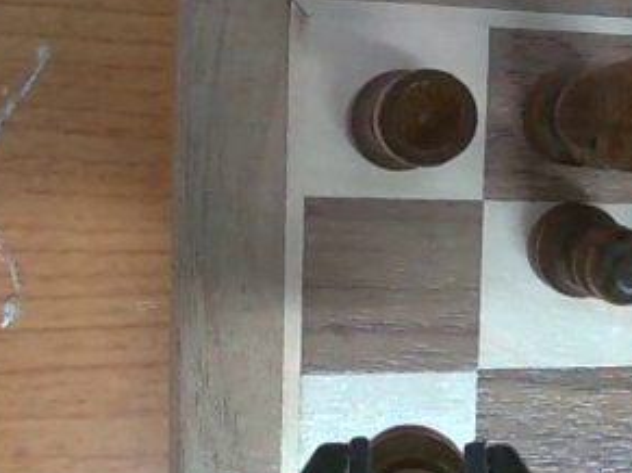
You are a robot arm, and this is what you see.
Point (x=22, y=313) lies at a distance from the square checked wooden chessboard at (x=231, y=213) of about 0.052 m.
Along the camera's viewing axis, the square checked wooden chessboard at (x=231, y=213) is 0.143 m out.
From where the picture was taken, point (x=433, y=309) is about 0.146 m away.
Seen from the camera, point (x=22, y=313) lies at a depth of 0.168 m.
